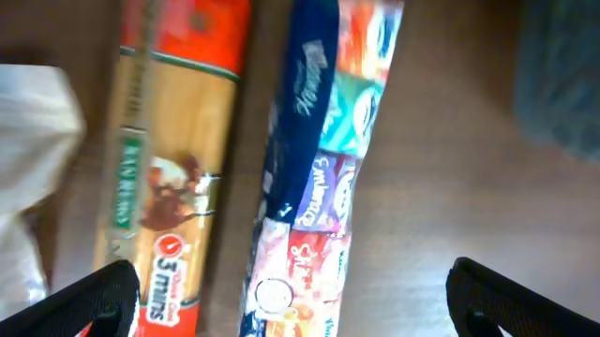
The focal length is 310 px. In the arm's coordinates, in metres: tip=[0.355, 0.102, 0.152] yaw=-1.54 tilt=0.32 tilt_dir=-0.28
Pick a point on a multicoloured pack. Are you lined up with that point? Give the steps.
Multicoloured pack: at (319, 160)
Where the gripper would land: (282, 196)
Gap right in the image ≈ 0.023 m
Gap up in the image ≈ 0.024 m
Image right, in the arm's axes = (cos(yaw), sin(yaw)) = (cos(-1.54), sin(-1.54)) = (0.031, -1.000)
Image up, in the arm's axes = (-sin(yaw), cos(yaw)) = (1.000, 0.031)
Move = gap right × image right + gap up × image up = 0.023 × (0.031, -1.000) + 0.024 × (1.000, 0.031) = (0.025, -0.022) m
Goal = tip + move = (0.355, 0.102) + (0.025, -0.022) = (0.380, 0.080) m
Distance to move = √(0.025² + (-0.022)²) = 0.033 m
Lined up (within 0.02 m)? 0.033 ≥ 0.02, so no
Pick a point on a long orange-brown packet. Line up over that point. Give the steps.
Long orange-brown packet: at (169, 160)
Where the gripper would land: (282, 196)
Gap right in the image ≈ -0.079 m
Gap up in the image ≈ 0.021 m
Image right, in the arm's axes = (cos(yaw), sin(yaw)) = (cos(-1.54), sin(-1.54)) = (0.031, -1.000)
Image up, in the arm's axes = (-sin(yaw), cos(yaw)) = (1.000, 0.031)
Move = gap right × image right + gap up × image up = -0.079 × (0.031, -1.000) + 0.021 × (1.000, 0.031) = (0.019, 0.080) m
Goal = tip + move = (0.355, 0.102) + (0.019, 0.080) = (0.374, 0.182) m
Distance to move = √(0.019² + 0.080²) = 0.082 m
Already lined up (within 0.02 m)? 0.082 ≥ 0.02, so no
